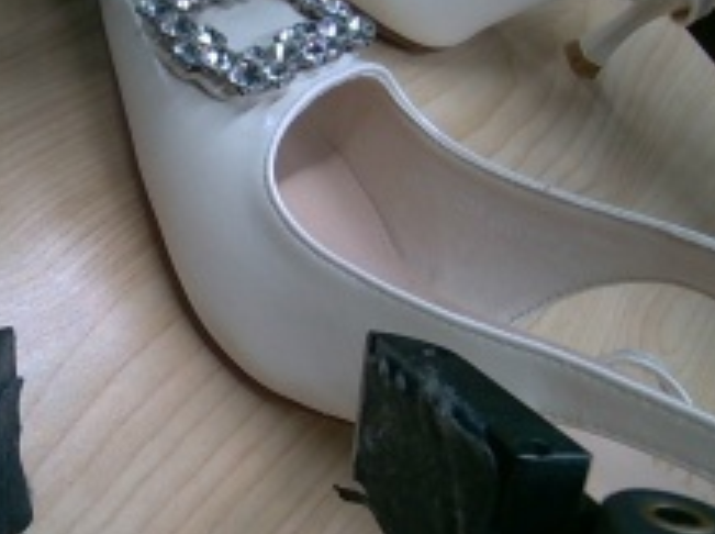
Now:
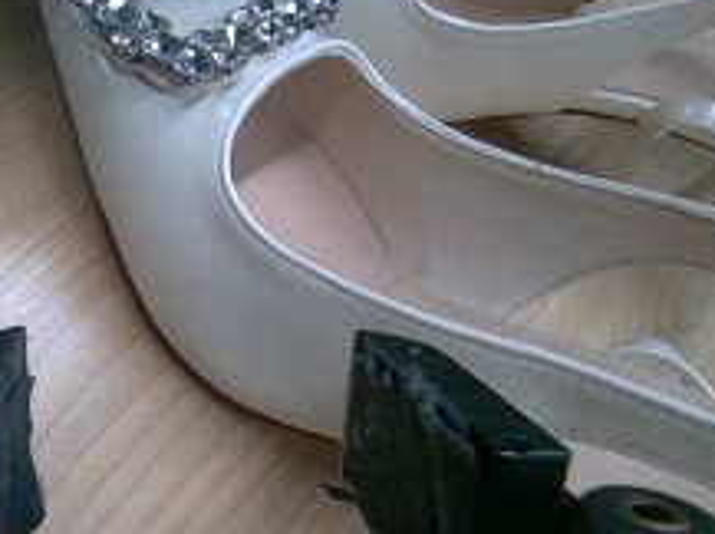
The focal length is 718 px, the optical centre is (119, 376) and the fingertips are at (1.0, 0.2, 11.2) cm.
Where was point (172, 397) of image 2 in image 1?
[204, 377]
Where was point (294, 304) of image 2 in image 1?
[325, 297]
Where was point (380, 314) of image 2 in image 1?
[404, 310]
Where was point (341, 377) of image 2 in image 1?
[355, 375]
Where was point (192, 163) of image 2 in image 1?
[240, 165]
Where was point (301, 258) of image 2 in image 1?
[334, 255]
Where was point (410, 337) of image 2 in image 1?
[422, 338]
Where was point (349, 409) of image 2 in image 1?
[361, 411]
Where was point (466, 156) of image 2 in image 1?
[479, 175]
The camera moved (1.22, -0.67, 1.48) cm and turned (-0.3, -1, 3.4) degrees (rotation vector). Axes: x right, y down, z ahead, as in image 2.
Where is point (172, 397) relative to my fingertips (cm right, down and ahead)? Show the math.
Match in image 1: (204, 377)
Lens distortion: small
Corrected for the turn = (204, 377) rotated by (0.3, 1, -3.4) degrees = (217, 368)
Shift in x = 217 − 172 = 45 px
Pixels from centre = 217 − 119 = 98 px
Depth = (focal length × move right − pixels from centre × move ahead) / shift = (718 × 1.22 − 98 × 1.48) / 45 = (875.96 − 145.04) / 45 = 730.92 / 45 = 16.2 cm
Right of the camera = (x − centre x) × depth / focal length = (172 − 119) × 16.2 / 718 = 1.2 cm
Down from the camera = (y − centre y) × depth / focal length = (397 − 376) × 16.2 / 718 = 0.5 cm
Offset = (right, down, depth) − fingertips = (1.2, 0.5, 16.2) − (1.0, 0.2, 11.2) = (0.2, 0.3, 5.0) cm
Would closing now pinch that exact spot? no
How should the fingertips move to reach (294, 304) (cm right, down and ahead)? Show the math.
Match in image 1: (325, 297)
Lens distortion: small
Corrected for the turn = (325, 297) rotated by (0.3, 1, -3.4) degrees = (334, 280)
Shift in x = 334 − 294 = 40 px
Pixels from centre = 334 − 119 = 215 px
Depth = (focal length × move right − pixels from centre × move ahead) / shift = (718 × 1.22 − 215 × 1.48) / 40 = (875.96 − 318.2) / 40 = 557.76 / 40 = 13.9 cm
Right of the camera = (x − centre x) × depth / focal length = (294 − 119) × 13.9 / 718 = 3.4 cm
Down from the camera = (y − centre y) × depth / focal length = (304 − 376) × 13.9 / 718 = -1.4 cm
Offset = (right, down, depth) − fingertips = (3.4, -1.4, 13.9) − (1.0, 0.2, 11.2) = (2.4, -1.6, 2.7) cm
Would closing now pinch that exact spot? no
